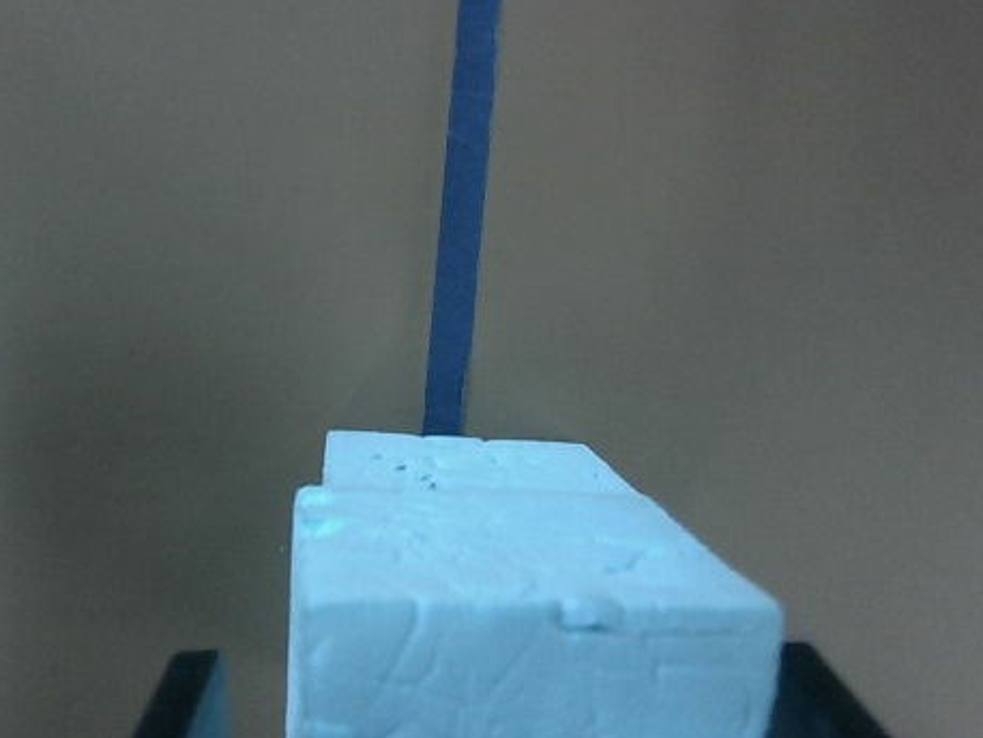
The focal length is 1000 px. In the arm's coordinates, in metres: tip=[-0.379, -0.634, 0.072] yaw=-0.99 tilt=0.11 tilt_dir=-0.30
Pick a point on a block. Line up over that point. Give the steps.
Block: at (529, 661)
Going straight down, the gripper lands at: (486, 680)
Error right in the image ≈ 0.003 m
Error up in the image ≈ 0.011 m
Image right, in the arm's axes = (cos(yaw), sin(yaw)) = (cos(-0.99), sin(-0.99)) = (0.549, -0.836)
Image up, in the arm's axes = (-sin(yaw), cos(yaw)) = (0.836, 0.549)
Move = error right * image right + error up * image up = 0.003 * (0.549, -0.836) + 0.011 * (0.836, 0.549) = (0.011, 0.004) m
Target = tip + move = (-0.379, -0.634) + (0.011, 0.004) = (-0.368, -0.630) m
Length of the move = sqrt(0.011^2 + 0.004^2) = 0.012 m
Already lined up (within 0.02 m)? 0.012 < 0.02, so yes
